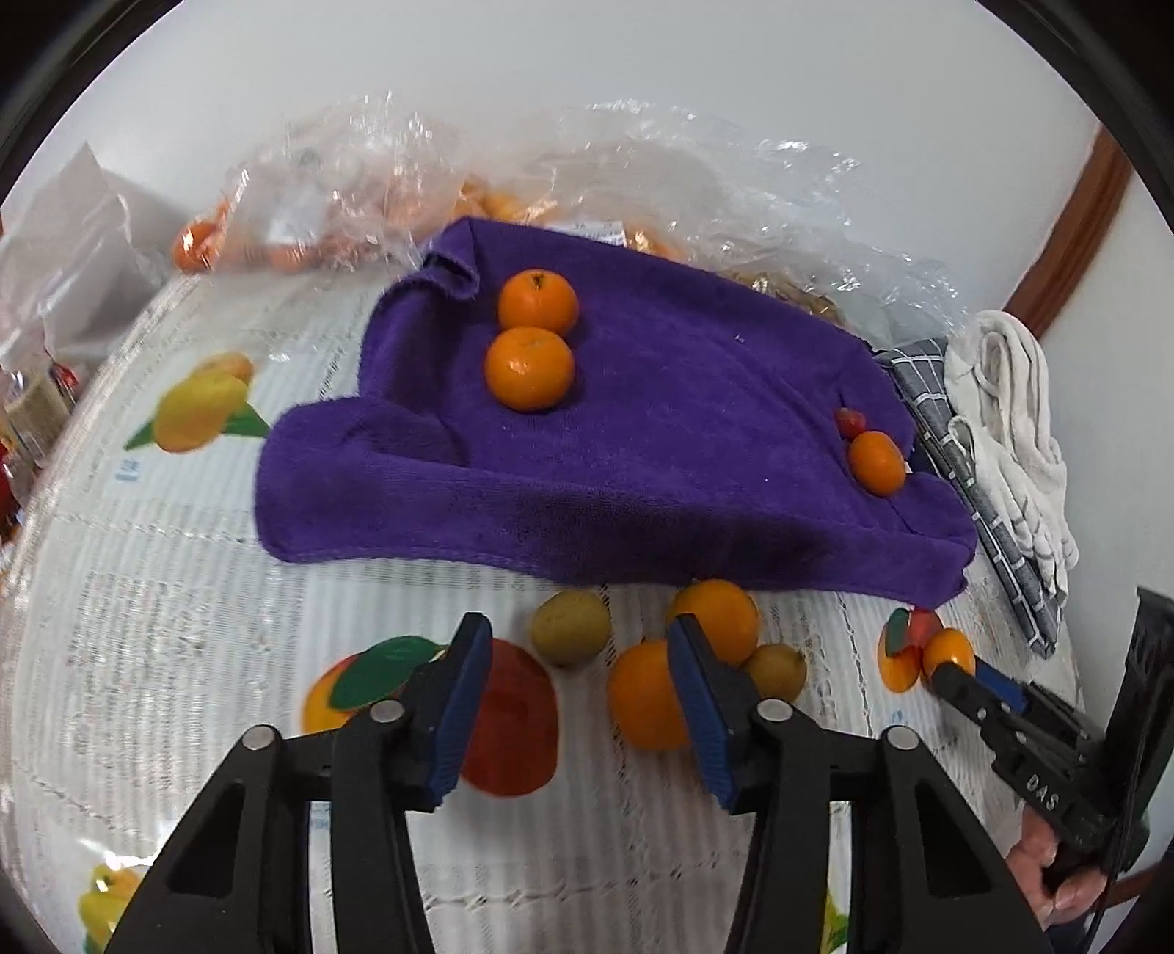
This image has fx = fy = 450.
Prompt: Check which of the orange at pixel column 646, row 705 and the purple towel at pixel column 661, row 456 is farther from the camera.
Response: The purple towel.

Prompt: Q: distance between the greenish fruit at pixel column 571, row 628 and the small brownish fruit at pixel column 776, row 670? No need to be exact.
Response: Approx. 7 centimetres.

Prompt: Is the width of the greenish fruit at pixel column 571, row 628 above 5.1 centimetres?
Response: No.

